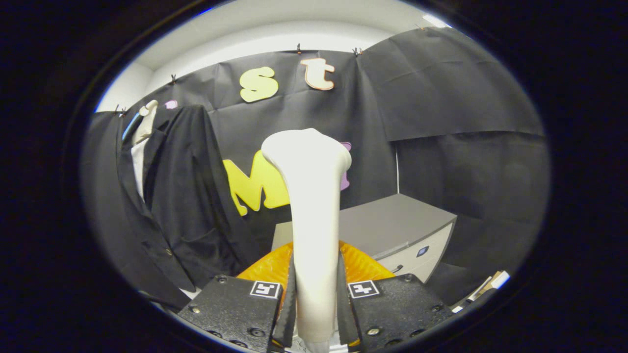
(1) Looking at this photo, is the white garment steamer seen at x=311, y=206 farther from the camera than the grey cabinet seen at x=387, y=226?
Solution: No
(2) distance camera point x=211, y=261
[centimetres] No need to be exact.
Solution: Depth: 25 cm.
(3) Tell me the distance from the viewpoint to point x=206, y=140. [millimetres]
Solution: I'd say 306 mm.
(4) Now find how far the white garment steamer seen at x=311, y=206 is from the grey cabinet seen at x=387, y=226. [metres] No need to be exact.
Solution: Looks like 0.37 m.
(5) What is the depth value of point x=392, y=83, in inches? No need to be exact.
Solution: I'd say 23 in.
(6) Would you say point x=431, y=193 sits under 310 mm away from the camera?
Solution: No
